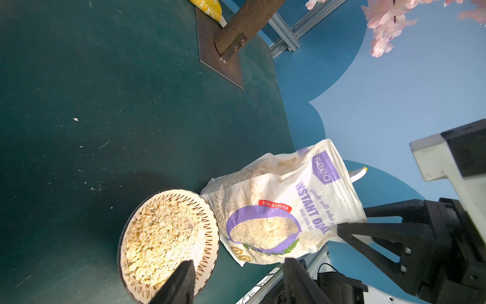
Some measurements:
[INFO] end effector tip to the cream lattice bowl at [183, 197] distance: 13.9 cm
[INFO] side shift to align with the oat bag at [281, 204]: 5.1 cm to the right
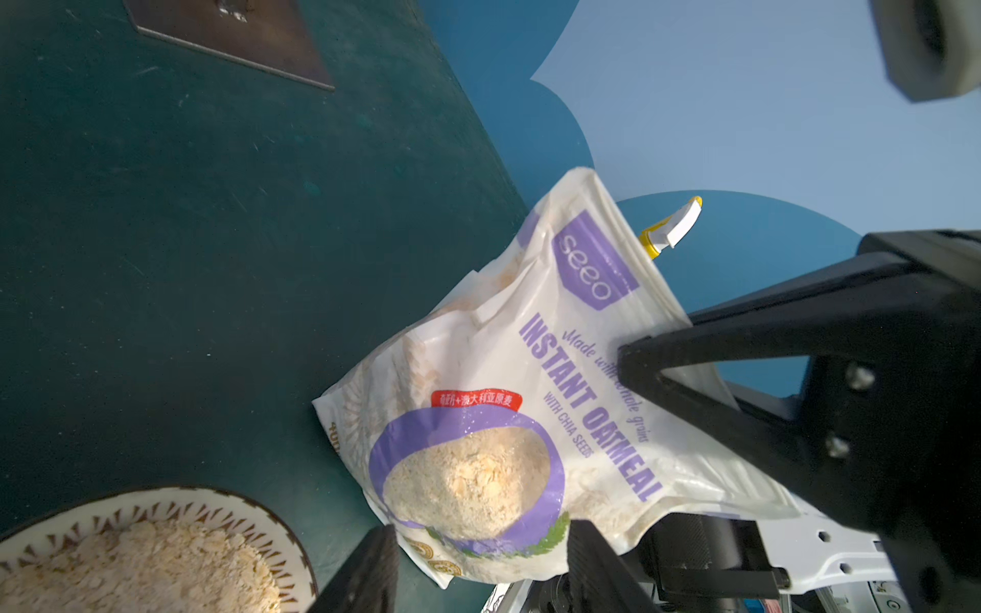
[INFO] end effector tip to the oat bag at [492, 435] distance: 4.4 cm
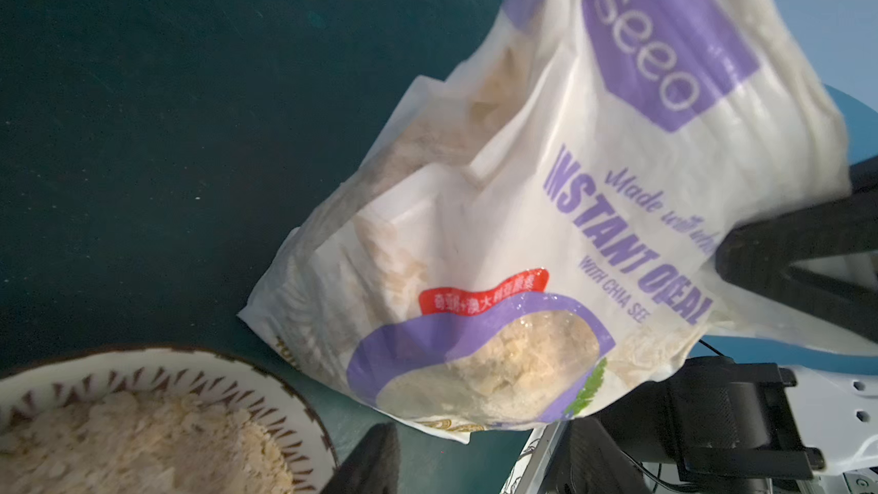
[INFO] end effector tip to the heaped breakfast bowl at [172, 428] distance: 9.6 cm
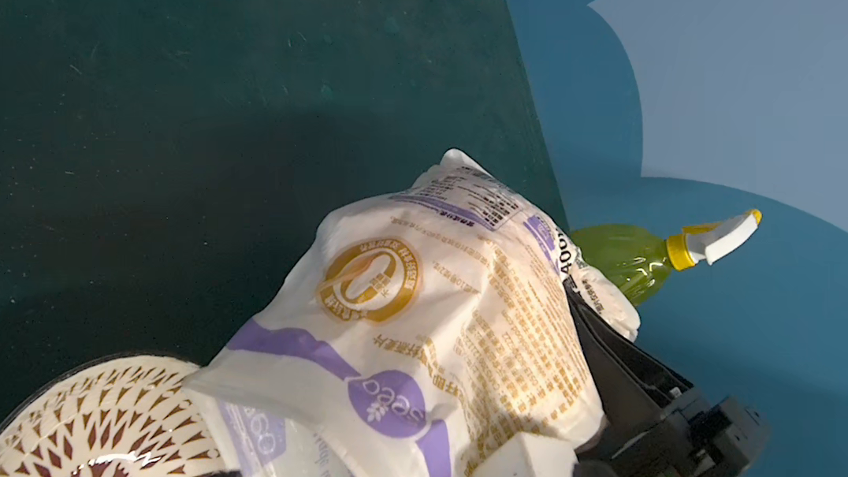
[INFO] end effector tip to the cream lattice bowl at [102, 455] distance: 20.1 cm
